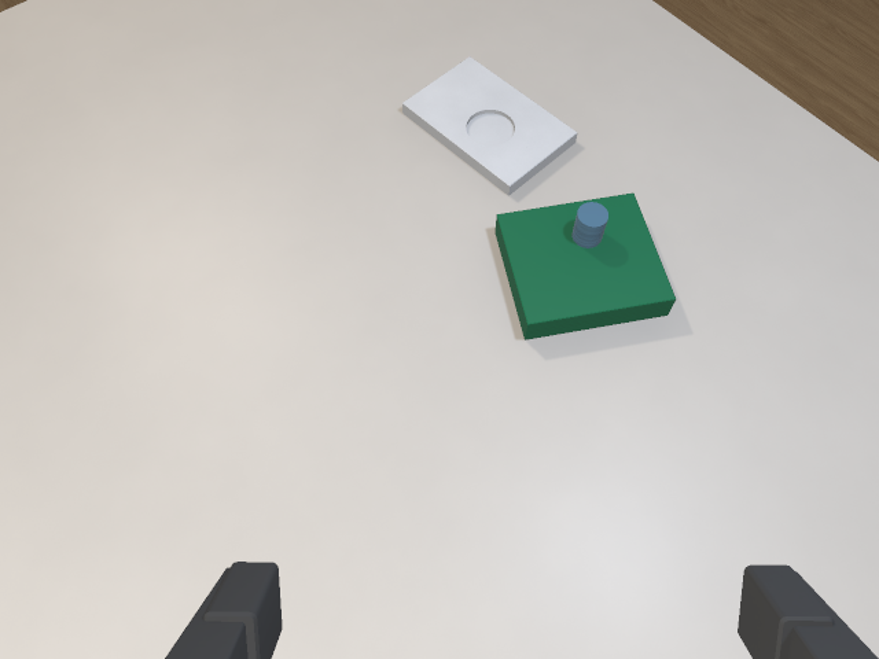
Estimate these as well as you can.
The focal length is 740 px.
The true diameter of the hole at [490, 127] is 0.033 m.
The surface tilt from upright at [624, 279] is 90 deg.
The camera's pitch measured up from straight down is 29 deg.
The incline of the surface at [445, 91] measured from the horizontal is 0 deg.
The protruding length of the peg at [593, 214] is 0.021 m.
